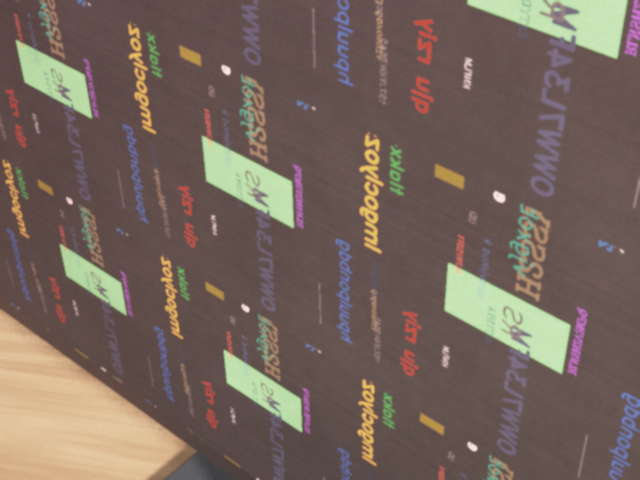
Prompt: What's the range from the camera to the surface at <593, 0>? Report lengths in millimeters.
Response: approx. 222 millimetres

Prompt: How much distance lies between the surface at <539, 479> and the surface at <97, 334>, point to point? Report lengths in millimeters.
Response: approx. 218 millimetres

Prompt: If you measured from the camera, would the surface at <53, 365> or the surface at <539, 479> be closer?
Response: the surface at <539, 479>

